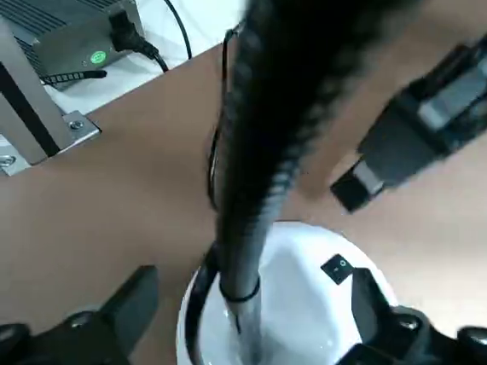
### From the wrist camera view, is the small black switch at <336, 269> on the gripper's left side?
No

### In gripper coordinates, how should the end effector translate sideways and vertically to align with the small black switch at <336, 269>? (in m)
right: 0.049, then down: 0.027

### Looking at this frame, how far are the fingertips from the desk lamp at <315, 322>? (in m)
0.074

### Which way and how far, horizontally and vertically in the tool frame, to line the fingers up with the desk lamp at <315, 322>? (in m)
right: 0.033, then down: 0.052

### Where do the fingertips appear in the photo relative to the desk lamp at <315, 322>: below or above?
Above

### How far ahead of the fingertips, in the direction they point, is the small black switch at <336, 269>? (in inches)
2.5

